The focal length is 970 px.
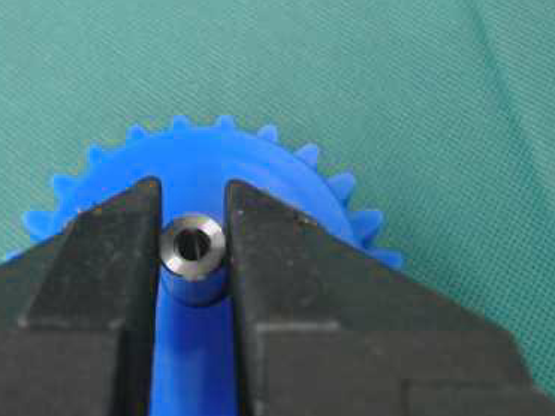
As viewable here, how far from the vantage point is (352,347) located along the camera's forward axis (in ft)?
0.305

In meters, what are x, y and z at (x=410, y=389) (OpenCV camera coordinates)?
(0.011, 0.016, 0.085)

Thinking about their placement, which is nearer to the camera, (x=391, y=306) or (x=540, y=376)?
(x=391, y=306)

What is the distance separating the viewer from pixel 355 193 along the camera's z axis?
0.230 meters

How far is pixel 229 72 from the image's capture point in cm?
24.1

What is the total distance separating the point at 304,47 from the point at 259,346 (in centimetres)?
15.8

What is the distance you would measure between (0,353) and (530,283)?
15.8cm

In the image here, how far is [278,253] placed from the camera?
0.118 meters

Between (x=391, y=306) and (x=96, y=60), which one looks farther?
(x=96, y=60)

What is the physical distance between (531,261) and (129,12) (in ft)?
0.378

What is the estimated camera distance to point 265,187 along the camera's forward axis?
18.0 centimetres

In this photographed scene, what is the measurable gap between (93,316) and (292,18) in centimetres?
16.2

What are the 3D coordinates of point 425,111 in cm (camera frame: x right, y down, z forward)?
(3.6, -2.3, 24.0)

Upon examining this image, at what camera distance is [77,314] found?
98 millimetres

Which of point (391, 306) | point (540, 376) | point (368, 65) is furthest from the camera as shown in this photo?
point (368, 65)

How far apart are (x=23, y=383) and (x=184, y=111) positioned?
15.7cm

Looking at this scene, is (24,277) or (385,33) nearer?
(24,277)

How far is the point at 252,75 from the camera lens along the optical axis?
0.241m

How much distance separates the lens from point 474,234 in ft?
0.747

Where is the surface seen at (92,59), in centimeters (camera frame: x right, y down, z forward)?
(-4.6, -3.7, 24.0)

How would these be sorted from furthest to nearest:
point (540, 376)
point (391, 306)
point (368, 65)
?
point (368, 65)
point (540, 376)
point (391, 306)

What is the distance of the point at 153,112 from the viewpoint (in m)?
0.235

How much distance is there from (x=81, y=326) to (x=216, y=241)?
53 mm
